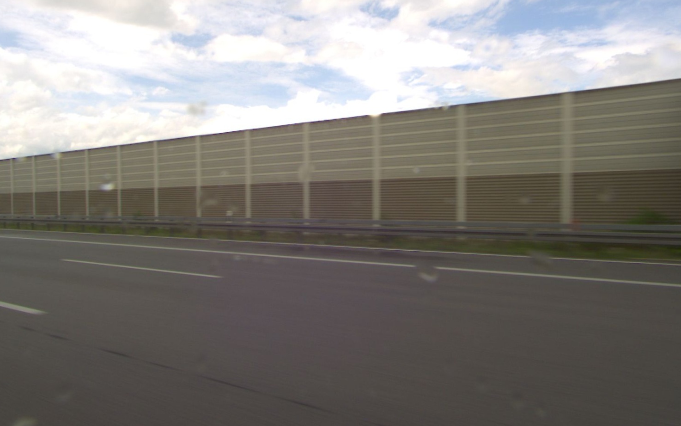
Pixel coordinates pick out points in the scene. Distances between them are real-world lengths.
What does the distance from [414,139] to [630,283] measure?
1284cm

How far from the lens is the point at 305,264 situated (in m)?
11.9

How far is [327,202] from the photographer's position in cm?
2329

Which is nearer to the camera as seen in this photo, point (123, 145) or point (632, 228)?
point (632, 228)

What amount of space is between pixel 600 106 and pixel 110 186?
3048 cm

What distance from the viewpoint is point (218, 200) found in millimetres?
26980

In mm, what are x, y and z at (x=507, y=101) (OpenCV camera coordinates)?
(6874, -4459, 19227)

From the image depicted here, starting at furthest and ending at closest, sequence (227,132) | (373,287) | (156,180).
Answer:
1. (156,180)
2. (227,132)
3. (373,287)

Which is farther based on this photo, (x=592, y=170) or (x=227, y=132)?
(x=227, y=132)

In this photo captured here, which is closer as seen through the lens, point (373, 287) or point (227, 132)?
point (373, 287)

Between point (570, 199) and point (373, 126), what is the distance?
8963 mm

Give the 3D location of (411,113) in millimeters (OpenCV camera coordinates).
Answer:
(3247, -4449, 21182)

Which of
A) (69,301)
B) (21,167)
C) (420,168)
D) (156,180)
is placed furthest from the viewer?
(21,167)

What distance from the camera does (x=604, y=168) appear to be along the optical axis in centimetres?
1782

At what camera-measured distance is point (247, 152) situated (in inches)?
1014

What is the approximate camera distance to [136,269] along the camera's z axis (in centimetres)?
1046

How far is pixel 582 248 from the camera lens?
16932 millimetres

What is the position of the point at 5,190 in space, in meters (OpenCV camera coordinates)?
(-31.46, -2.05, 40.32)

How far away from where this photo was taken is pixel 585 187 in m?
18.0

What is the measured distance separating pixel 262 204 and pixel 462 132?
11404 mm

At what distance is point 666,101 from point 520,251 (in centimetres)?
743

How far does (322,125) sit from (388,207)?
5.51 meters

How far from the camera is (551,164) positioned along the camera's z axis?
733 inches
